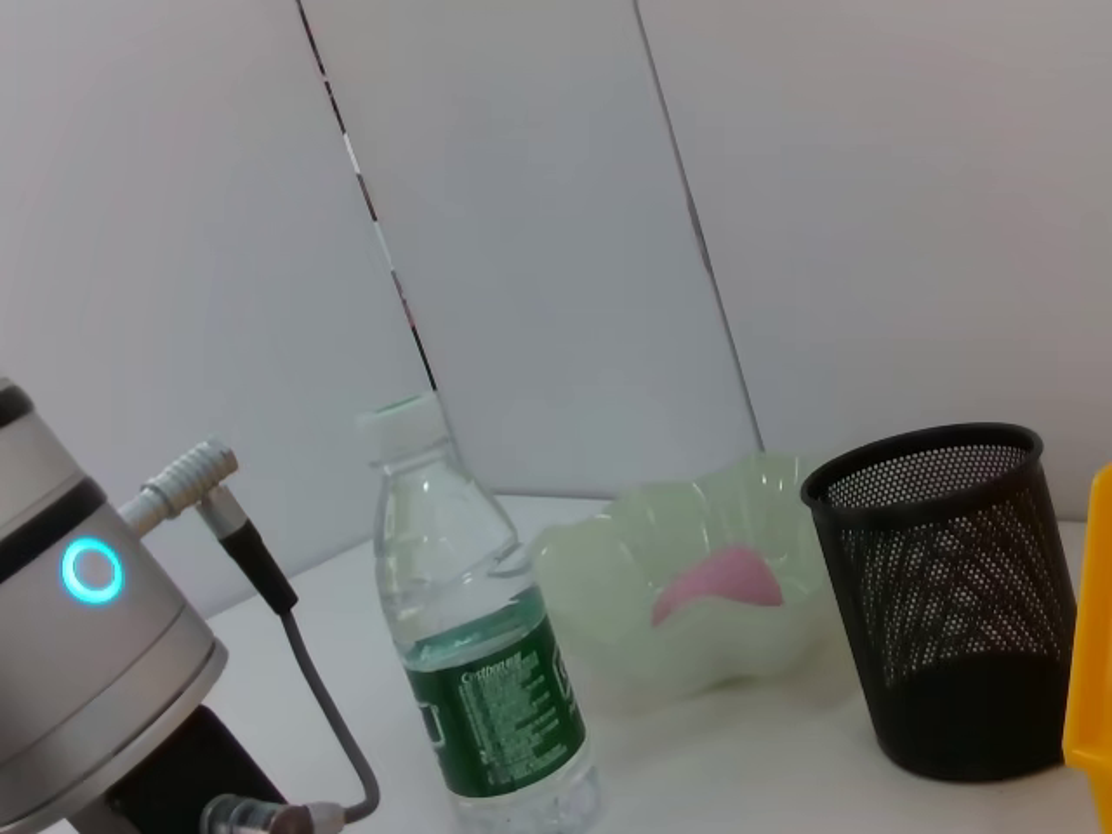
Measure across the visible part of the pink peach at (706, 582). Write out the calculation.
Actual size: about 5.1 cm
Opposite edges: (666, 589), (772, 573)
Apparent size = sqrt((772 - 666)^2 + (589 - 573)^2) = 107 px
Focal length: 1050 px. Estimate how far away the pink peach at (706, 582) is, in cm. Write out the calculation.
Depth = focal length * actual size / apparent size = 1050 * 5.1 / 107 = 50.0 cm
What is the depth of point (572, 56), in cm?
69.8
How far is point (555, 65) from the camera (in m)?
0.71
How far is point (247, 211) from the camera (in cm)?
91.6
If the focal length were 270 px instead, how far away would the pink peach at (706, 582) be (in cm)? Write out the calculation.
Depth = focal length * actual size / apparent size = 270 * 5.1 / 107 = 12.9 cm
